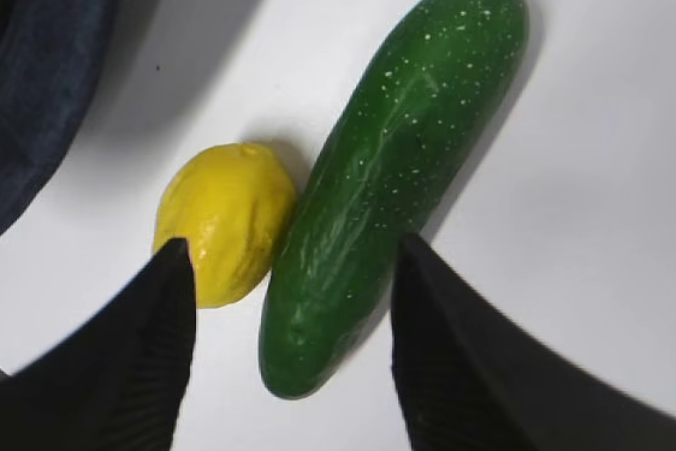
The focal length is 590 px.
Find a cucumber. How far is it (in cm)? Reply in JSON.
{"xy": [392, 174], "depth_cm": 19.8}
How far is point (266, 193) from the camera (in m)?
0.224
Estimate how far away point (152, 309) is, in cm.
8.8
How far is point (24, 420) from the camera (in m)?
0.062
